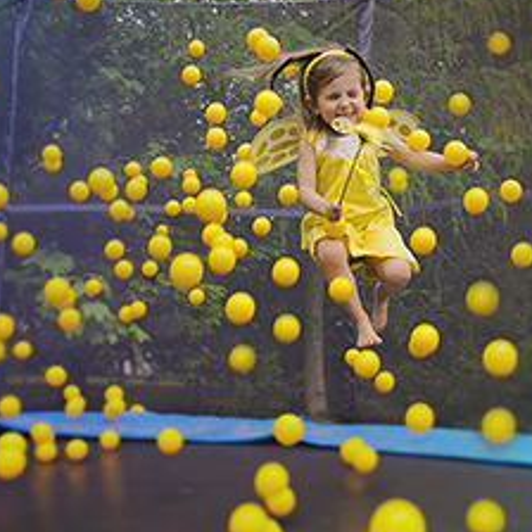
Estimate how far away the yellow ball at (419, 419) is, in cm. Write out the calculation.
Edge pixels: (419, 402), (419, 433)
Real size ≈ 10.4 cm
Apparent size = 433 − 402 = 31 px
Focal length ≈ 690 px
Distance = focal length × real size / apparent size = 690 × 10.4 / 31 = 231.5 cm
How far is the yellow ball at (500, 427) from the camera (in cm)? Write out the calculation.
Edge pixels: (497, 406), (497, 444)
Real size ≈ 12.3 cm
Apparent size = 444 − 406 = 38 px
Distance = focal length × real size / apparent size = 690 × 12.3 / 38 = 223.3 cm
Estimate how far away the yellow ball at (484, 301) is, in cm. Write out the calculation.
Edge pixels: (482, 280), (482, 317)
Real size ≈ 12.4 cm
Apparent size = 317 − 280 = 37 px
Distance = focal length × real size / apparent size = 690 × 12.4 / 37 = 231.2 cm
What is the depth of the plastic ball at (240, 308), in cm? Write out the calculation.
Edge pixels: (240, 291), (240, 325)
Real size ≈ 10.9 cm
Apparent size = 325 − 291 = 34 px
Distance = focal length × real size / apparent size = 690 × 10.9 / 34 = 221.2 cm
